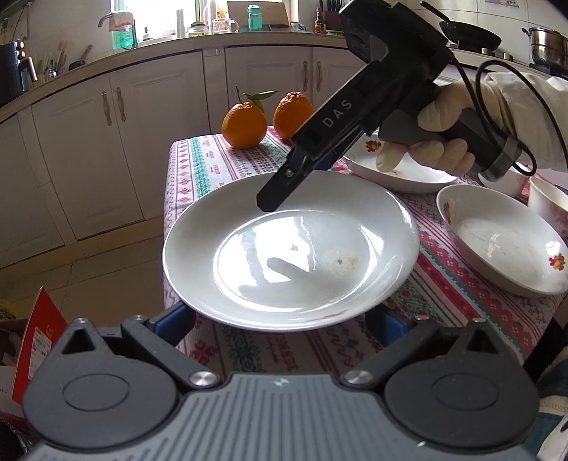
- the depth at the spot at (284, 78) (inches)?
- Somewhere near 38.9 inches.
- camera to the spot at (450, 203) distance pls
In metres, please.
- Close to 0.247 metres.
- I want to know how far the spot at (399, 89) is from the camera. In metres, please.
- Estimated at 0.147 metres.
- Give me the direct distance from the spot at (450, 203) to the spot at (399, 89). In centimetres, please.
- Estimated: 15.8 centimetres.
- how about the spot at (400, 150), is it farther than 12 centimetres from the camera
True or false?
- true
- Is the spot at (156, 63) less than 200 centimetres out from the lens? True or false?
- true
